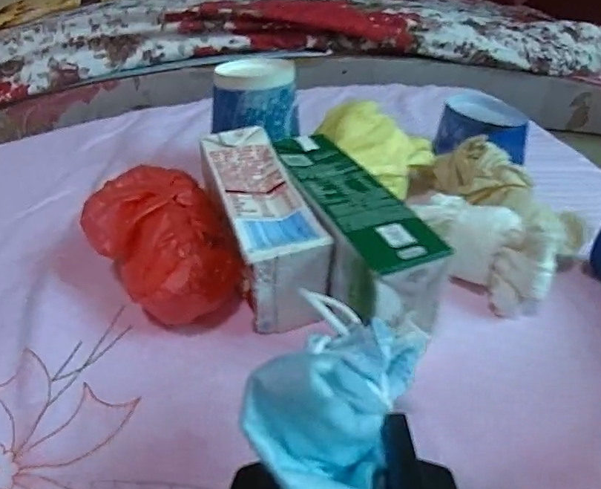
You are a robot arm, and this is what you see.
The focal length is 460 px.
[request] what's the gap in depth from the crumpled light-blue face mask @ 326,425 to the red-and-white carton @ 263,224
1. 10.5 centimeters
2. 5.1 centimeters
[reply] 1
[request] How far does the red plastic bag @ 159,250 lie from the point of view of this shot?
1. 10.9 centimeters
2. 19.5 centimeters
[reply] 2
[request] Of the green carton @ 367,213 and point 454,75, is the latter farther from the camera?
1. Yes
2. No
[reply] 1
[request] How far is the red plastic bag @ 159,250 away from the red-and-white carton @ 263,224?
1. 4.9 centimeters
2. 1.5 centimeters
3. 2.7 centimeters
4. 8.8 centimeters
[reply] 1
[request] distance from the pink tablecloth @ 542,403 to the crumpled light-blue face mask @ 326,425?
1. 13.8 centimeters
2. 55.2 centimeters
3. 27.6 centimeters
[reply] 1
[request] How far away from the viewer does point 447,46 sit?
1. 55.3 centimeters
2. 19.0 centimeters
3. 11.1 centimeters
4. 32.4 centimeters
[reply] 1
